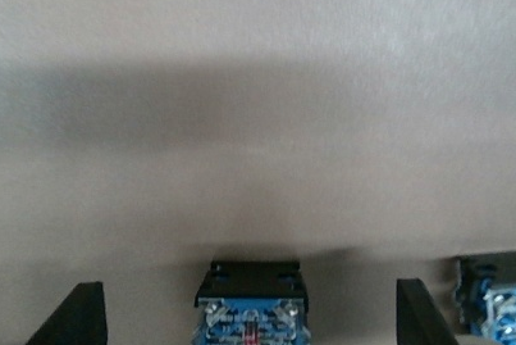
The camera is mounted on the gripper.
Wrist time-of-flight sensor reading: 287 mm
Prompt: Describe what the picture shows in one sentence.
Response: Two small components with black tops and blue and clear parts sit at the lower edge of a plain greyish surface, with two dark gripper fingers on either side of one of them.

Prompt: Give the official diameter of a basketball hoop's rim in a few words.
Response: 18 inches (about 46 cm)

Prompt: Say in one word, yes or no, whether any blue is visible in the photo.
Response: Yes

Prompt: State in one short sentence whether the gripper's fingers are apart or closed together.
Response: The gripper's fingers are apart.

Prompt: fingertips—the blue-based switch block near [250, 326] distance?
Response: 1.7 cm

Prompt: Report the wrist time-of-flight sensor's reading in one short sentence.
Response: The wrist time-of-flight sensor reads 287 mm.

